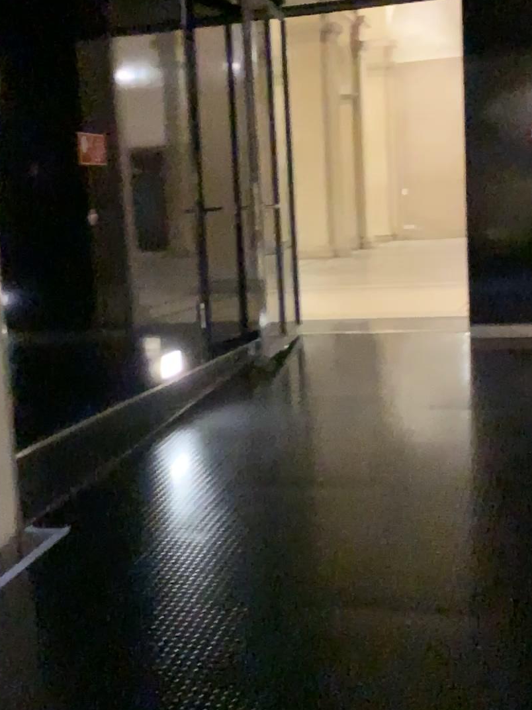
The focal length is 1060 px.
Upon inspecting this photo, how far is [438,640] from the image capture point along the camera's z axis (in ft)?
10.7

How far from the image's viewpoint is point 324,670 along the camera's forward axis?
10.2ft

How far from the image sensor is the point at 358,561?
12.7 feet

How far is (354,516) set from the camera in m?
4.32

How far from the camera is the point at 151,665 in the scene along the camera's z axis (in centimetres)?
320

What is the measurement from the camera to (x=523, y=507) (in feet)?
14.3
